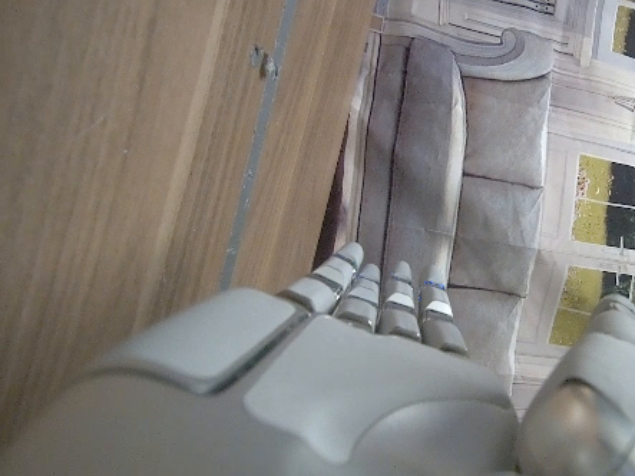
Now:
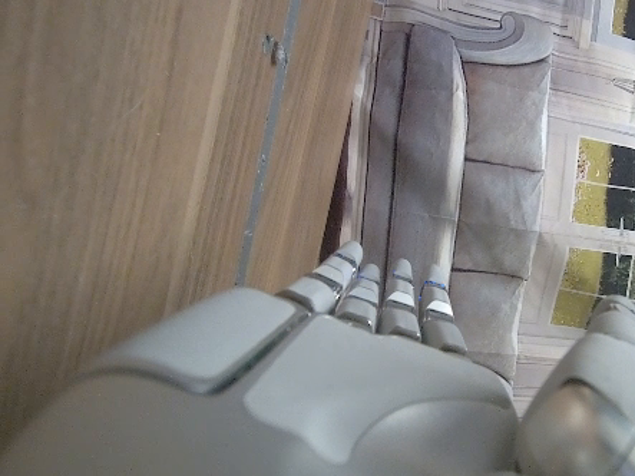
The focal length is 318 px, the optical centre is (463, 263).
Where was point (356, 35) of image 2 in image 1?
[354, 47]
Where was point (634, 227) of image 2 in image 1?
[634, 246]
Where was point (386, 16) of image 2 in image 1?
[385, 29]
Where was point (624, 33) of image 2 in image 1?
[625, 52]
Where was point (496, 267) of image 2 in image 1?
[493, 284]
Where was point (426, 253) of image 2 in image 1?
[422, 268]
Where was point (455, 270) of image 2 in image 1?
[451, 286]
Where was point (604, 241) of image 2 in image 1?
[604, 260]
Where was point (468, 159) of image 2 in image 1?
[466, 174]
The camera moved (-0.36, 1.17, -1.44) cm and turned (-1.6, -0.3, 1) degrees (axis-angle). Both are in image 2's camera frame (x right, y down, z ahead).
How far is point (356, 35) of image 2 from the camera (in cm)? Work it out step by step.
Same point in image 1: (354, 47)
Lens distortion: small, but non-square pixels can throw off triangulation
Estimated depth ≈ 50.5 cm
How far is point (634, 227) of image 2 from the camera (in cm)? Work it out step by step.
Same point in image 1: (634, 246)
Lens distortion: small
Without the rotation = (634, 246) rotated by (1.6, 0.3, -1) degrees = (636, 234)
Shift in y = 234 - 227 = 7 px, too small to triangulate
Estimated depth ≈ 61.0 cm
